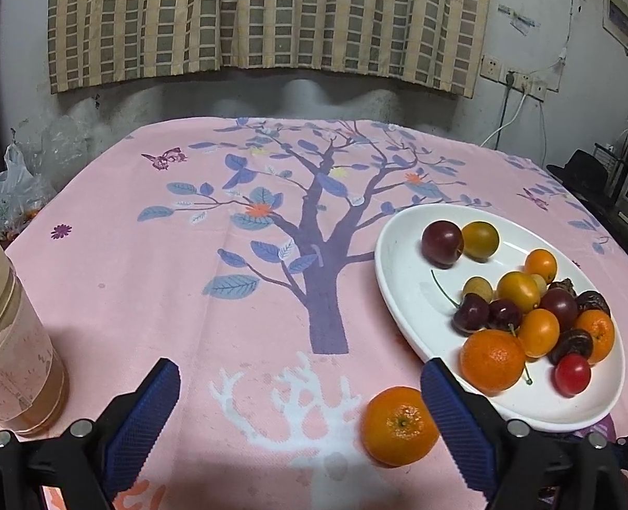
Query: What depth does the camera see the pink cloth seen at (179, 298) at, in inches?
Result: About 8.5 in
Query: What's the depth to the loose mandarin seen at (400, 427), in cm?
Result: About 13.5 cm
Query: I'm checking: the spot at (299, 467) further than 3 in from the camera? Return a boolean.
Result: True
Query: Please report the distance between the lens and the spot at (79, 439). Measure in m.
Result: About 0.054 m
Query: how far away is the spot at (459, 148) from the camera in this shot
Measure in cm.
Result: About 59.4 cm
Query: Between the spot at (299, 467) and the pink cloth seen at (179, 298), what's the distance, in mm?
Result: About 143 mm
